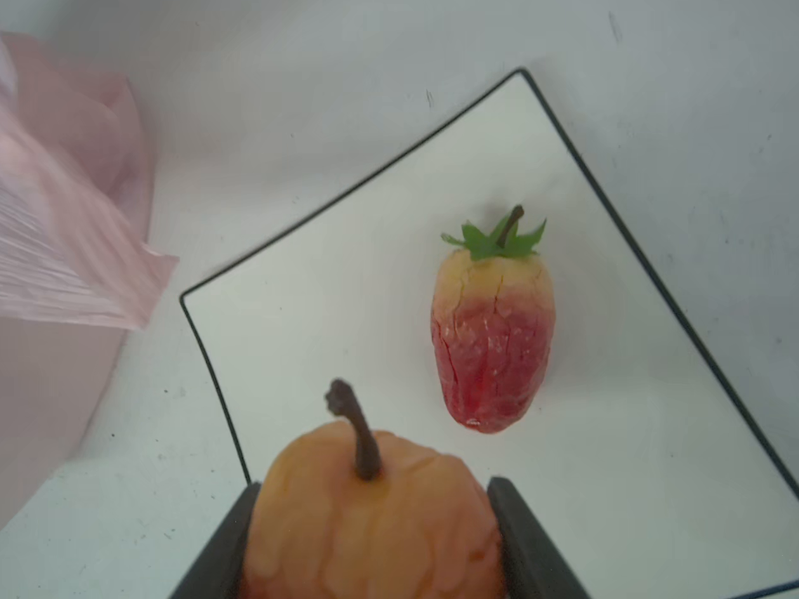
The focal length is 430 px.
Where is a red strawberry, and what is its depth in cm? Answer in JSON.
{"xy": [492, 337], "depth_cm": 16.4}
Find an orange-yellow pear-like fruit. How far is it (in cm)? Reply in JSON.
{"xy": [367, 555], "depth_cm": 7.0}
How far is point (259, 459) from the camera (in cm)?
23.1
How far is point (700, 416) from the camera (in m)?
0.176
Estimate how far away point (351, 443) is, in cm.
8.6
